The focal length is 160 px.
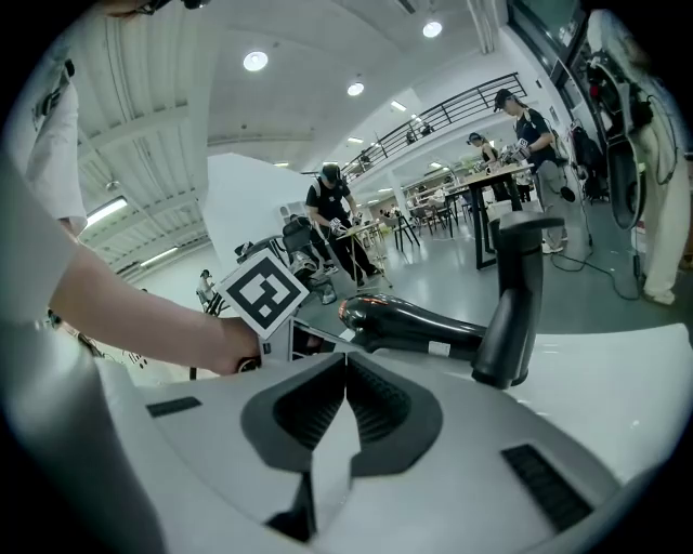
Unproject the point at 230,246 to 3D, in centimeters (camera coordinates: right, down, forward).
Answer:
(-208.5, -43.8, 248.6)

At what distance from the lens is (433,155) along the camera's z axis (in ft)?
15.014

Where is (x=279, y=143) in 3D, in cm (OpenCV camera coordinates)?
(-290.0, -547.5, 557.0)

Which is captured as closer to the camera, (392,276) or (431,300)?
(431,300)

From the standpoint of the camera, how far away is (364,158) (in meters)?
6.010

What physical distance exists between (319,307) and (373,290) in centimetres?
67.6

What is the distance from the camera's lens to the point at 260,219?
3162 millimetres

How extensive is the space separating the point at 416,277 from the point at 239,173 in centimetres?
414.6

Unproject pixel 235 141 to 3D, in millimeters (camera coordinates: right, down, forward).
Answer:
(-4144, -4803, 4283)

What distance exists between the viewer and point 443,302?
1.080 metres

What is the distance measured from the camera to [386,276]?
2.023m

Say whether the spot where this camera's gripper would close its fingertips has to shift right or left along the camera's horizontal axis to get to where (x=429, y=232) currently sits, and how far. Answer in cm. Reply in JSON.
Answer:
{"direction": "right", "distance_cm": 207.2}

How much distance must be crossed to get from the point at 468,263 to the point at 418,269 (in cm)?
56.2

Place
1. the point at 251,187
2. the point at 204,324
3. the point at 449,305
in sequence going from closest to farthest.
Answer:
1. the point at 204,324
2. the point at 449,305
3. the point at 251,187

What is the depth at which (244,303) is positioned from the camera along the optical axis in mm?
127

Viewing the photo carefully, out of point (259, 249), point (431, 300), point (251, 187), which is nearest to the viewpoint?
point (431, 300)

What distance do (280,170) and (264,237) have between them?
2.140 m

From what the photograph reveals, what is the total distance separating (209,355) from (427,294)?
140.4cm

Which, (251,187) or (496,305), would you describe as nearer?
(496,305)

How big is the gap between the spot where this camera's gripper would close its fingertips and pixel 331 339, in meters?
0.085

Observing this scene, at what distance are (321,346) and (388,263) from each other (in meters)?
2.459

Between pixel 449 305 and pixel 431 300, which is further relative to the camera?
pixel 431 300

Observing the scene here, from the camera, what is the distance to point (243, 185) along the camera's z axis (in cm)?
297.9

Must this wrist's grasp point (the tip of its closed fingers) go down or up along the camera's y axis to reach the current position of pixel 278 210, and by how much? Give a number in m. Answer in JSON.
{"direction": "up", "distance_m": 1.481}

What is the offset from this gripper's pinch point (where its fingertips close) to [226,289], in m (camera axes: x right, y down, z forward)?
(-0.098, -0.037, 0.015)

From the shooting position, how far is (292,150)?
6.310 m

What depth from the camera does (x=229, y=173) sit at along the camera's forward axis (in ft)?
9.052
